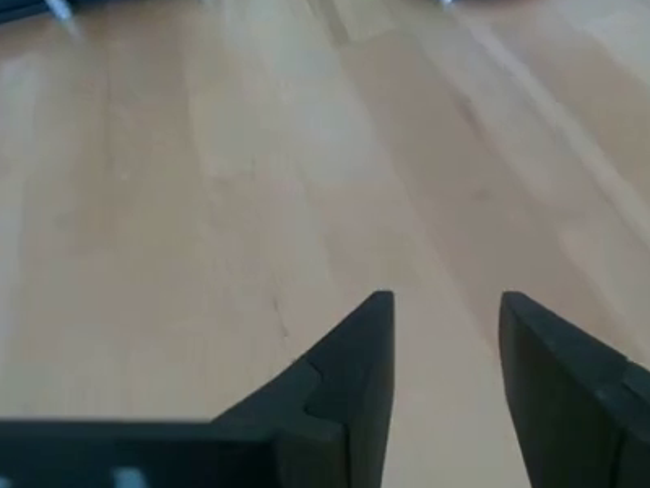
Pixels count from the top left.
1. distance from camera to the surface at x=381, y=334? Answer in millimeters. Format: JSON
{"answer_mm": 85}
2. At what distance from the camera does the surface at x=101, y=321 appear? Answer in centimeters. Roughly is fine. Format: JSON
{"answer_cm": 25}
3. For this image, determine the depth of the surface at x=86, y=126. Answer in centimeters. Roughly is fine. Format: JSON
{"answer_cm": 35}
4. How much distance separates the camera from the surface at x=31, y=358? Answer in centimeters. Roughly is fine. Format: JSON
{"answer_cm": 24}
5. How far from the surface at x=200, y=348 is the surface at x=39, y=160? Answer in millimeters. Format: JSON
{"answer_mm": 182}
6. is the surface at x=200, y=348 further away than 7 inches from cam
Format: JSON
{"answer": true}
